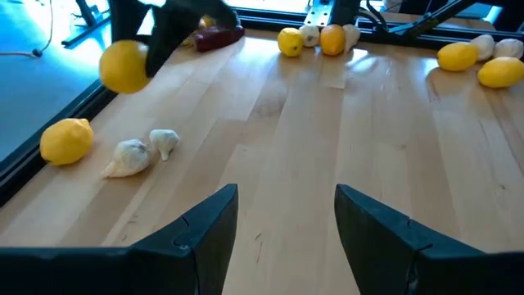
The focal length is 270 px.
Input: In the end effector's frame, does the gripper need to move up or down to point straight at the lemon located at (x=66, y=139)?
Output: down
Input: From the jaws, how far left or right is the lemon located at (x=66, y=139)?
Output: left 26.5 centimetres
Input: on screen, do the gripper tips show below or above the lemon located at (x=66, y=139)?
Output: below
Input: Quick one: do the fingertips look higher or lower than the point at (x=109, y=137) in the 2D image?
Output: lower
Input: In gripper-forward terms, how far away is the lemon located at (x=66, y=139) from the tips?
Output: about 22.4 centimetres
